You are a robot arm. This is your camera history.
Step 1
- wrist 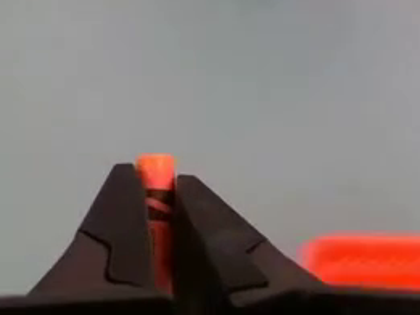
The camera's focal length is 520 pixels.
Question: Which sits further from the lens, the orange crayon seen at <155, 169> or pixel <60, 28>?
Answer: Pixel <60, 28> is further.

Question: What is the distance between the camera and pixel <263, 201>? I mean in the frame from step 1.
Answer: Close to 26.7 centimeters.

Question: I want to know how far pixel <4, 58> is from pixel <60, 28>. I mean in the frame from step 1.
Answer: About 3.7 centimeters, straight-line.

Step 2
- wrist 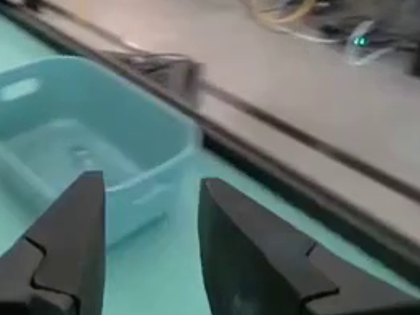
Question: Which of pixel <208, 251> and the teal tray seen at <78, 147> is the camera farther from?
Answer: The farther one is the teal tray seen at <78, 147>.

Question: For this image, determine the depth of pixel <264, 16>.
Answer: That's 280.7 centimeters.

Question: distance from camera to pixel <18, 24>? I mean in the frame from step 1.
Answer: About 26.4 centimeters.

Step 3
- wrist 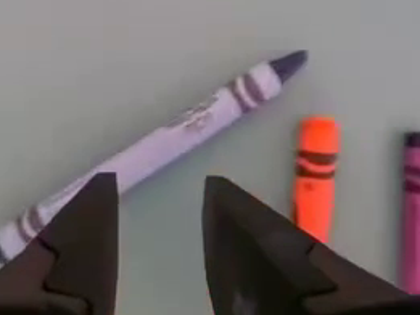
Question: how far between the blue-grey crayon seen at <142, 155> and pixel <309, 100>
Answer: 4.4 centimeters

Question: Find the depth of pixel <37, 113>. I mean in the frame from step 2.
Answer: Roughly 40.3 centimeters.

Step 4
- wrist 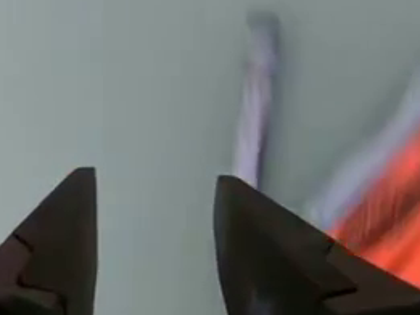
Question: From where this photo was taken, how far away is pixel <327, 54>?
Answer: I'd estimate 15.2 centimeters.

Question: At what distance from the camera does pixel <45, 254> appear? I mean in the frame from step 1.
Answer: Estimated at 22.2 centimeters.

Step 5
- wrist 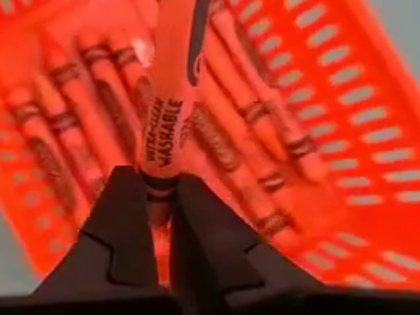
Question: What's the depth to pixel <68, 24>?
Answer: Maybe 17.8 centimeters.

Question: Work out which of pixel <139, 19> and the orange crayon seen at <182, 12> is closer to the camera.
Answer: The closer one is the orange crayon seen at <182, 12>.

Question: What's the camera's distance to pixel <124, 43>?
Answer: 18.2 centimeters, roughly.

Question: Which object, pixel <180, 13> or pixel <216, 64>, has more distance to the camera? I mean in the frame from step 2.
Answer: Probably pixel <180, 13>.

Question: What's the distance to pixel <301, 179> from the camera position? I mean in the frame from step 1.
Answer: Looks like 28.1 centimeters.

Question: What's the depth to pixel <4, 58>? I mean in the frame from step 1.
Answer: 25.3 centimeters.

